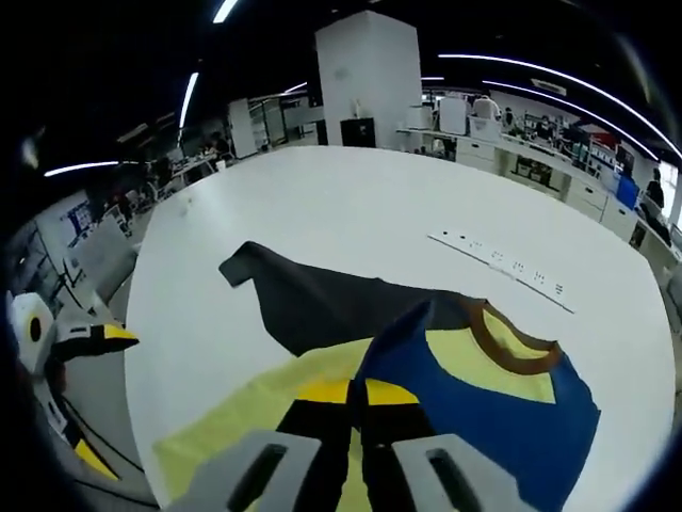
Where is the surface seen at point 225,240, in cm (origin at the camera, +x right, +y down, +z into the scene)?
(-28.8, -7.8, 45.1)

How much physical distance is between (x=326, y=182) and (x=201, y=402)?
2.117ft

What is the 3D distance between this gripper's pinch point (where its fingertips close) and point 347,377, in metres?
0.09

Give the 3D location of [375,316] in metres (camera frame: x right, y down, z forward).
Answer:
(0.027, 0.048, 0.257)

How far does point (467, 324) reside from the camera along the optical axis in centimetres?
23.1

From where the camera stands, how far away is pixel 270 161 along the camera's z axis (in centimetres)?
112.6

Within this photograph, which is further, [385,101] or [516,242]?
[385,101]

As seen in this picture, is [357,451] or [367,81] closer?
[357,451]

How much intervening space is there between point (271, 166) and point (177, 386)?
106.3cm

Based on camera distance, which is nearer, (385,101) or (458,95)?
(458,95)

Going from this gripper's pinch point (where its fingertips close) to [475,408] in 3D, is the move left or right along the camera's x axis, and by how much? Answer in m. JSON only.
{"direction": "right", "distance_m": 0.100}

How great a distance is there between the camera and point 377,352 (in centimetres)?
11.8

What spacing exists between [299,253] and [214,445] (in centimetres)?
31.4

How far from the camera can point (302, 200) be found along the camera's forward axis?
56.4cm

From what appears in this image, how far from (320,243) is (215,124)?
6458 millimetres

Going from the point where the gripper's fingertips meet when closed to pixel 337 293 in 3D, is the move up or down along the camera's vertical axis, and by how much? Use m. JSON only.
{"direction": "up", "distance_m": 0.031}

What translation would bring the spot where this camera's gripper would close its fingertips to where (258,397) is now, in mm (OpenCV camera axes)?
(-105, 68, 61)

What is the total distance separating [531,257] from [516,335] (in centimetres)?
19.8

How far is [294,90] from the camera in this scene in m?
4.63

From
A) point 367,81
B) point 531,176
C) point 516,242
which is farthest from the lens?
point 531,176

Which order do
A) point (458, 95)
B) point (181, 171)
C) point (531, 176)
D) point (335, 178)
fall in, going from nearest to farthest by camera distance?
point (335, 178) → point (458, 95) → point (531, 176) → point (181, 171)

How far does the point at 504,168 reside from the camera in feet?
6.30

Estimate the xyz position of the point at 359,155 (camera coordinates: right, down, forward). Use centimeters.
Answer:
(3.5, -55.8, 94.7)

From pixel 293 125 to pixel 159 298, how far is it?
6.67m

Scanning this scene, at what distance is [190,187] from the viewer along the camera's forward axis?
1133 millimetres

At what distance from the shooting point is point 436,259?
13.04 inches

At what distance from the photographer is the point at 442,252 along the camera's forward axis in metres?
0.34
